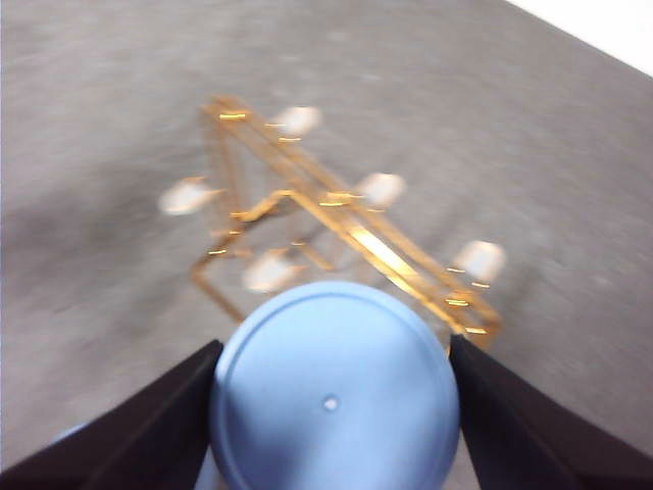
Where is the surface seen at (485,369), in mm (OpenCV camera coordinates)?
(33, 28, 101)

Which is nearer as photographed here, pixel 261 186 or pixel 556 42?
pixel 261 186

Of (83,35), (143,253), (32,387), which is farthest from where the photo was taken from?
(83,35)

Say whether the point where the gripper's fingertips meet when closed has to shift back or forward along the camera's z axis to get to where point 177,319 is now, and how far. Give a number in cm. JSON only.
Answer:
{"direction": "forward", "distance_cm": 28.2}

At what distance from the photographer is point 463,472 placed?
14.02 inches

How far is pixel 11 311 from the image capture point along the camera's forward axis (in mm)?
405

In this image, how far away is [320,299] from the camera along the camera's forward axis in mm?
108

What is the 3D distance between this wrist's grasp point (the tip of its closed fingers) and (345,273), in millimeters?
305

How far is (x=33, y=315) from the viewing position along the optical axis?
40.4 centimetres

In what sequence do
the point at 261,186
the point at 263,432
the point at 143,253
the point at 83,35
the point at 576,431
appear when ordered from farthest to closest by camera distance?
the point at 83,35
the point at 261,186
the point at 143,253
the point at 263,432
the point at 576,431

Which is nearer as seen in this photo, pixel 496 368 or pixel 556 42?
pixel 496 368

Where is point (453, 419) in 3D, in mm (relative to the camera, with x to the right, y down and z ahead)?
(26, 38, 100)

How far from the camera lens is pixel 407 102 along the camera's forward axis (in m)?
0.52

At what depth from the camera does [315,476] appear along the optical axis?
0.10m

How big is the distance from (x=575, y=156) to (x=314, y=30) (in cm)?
33.7

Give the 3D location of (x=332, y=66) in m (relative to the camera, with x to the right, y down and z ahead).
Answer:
(-0.003, -0.208, 0.543)

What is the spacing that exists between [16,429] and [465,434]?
1.289 feet

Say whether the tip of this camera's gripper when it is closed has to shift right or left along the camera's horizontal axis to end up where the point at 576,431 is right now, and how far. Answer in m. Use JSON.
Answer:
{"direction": "right", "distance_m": 0.040}

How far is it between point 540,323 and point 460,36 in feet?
1.19

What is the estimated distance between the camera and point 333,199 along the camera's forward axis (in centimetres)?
26.4

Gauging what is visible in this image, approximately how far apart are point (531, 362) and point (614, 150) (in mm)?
261

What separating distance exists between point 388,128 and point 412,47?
130 mm

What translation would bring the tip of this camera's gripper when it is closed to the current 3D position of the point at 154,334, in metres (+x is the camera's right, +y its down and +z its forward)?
(-0.156, 0.049, 0.275)

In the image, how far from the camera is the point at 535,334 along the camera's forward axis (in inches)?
15.95

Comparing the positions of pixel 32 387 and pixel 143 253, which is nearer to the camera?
pixel 32 387

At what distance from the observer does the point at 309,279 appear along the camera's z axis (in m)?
0.42

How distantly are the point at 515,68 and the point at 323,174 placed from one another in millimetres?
271
